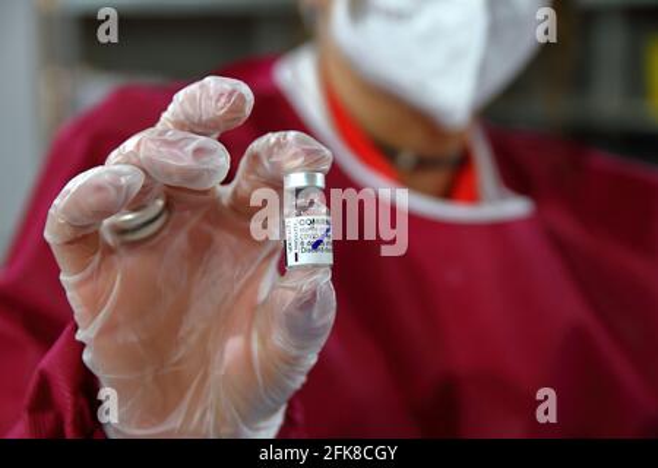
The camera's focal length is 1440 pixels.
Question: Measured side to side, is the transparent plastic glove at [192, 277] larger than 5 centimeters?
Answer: yep

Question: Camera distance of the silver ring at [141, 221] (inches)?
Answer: 23.5 inches, roughly.

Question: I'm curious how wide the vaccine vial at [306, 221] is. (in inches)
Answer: 0.7 inches wide.

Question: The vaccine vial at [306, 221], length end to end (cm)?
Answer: I make the vaccine vial at [306, 221] about 3.6 centimeters.

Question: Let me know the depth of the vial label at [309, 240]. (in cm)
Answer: Estimated at 56.5 centimeters.

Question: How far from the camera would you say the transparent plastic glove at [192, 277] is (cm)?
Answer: 61.2 centimeters.

